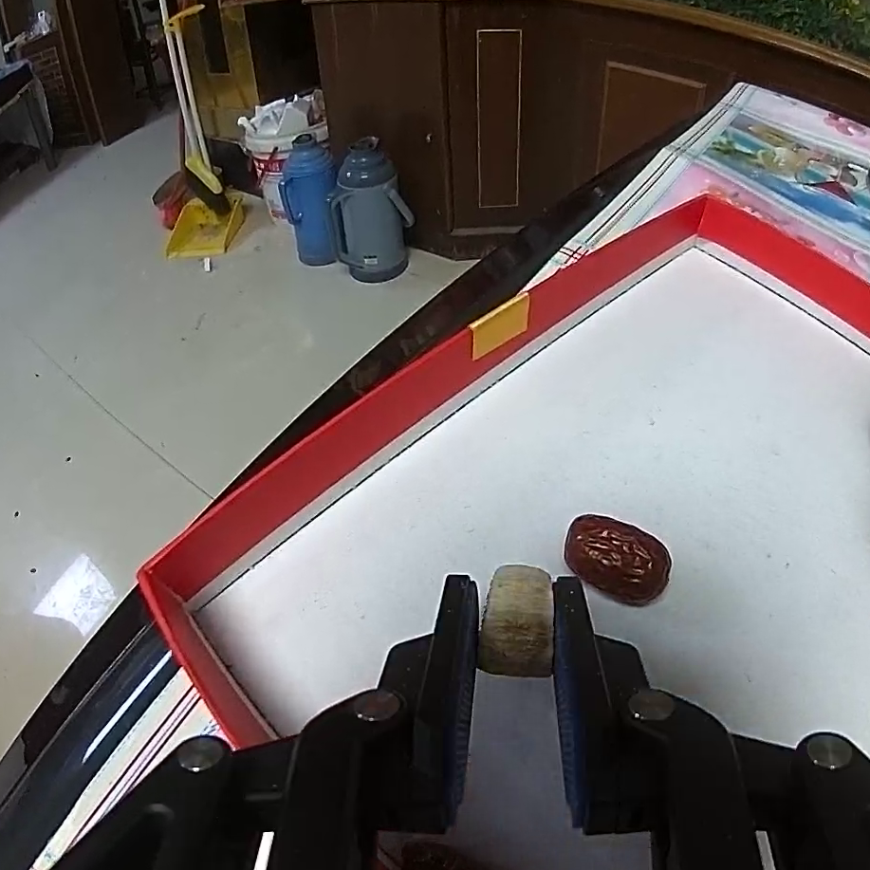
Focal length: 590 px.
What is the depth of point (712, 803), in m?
0.055
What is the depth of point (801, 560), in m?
0.153
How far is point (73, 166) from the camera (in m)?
2.199
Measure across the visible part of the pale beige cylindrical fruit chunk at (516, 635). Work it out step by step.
Actual size ≈ 2.4 cm
Endpoints: (515, 677), (518, 564)
Size in pixels = √((518 - 515)² + (677 - 564)²) = 113 px
